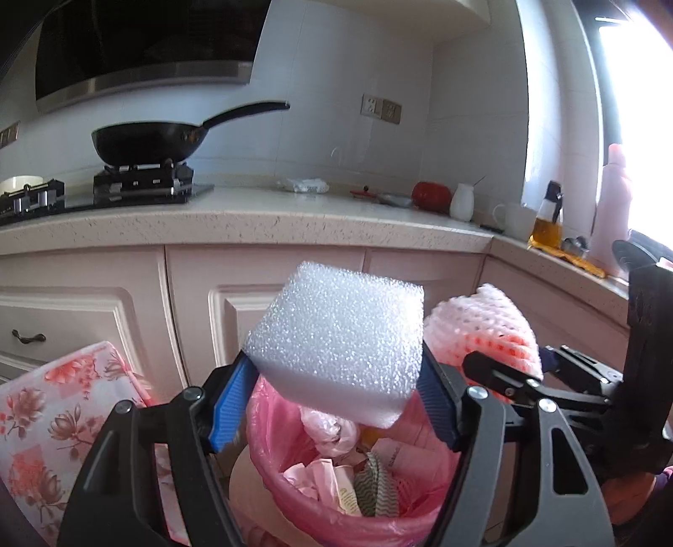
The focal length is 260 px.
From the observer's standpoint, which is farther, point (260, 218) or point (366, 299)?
point (260, 218)

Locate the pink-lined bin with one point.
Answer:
(337,496)

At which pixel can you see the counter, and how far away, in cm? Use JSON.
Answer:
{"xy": [253, 217], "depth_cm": 28.7}

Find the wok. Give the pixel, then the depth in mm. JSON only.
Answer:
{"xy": [147, 140], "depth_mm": 354}

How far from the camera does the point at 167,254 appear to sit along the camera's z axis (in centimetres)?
28.5

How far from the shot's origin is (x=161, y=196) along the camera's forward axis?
0.347m

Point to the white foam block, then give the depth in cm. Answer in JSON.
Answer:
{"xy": [337, 332], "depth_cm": 10.5}

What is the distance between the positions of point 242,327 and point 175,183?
32.4 cm

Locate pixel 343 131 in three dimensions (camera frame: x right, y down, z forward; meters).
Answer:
(0.030, -0.523, 0.835)

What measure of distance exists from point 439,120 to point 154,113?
1.060m

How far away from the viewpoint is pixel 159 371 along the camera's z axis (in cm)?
34.0

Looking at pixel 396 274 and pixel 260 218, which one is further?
pixel 396 274

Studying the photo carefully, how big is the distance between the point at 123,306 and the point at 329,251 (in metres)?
0.324

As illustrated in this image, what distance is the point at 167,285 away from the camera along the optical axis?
30.3 cm

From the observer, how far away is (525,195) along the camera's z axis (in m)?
0.578

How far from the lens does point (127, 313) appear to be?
0.290 metres

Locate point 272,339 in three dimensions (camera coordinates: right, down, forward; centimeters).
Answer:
(-2.6, 2.6, 10.1)

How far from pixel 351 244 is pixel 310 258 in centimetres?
5.9

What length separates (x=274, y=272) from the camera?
35.1cm

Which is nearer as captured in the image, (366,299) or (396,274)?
(366,299)

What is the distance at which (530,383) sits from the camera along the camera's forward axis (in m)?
0.098
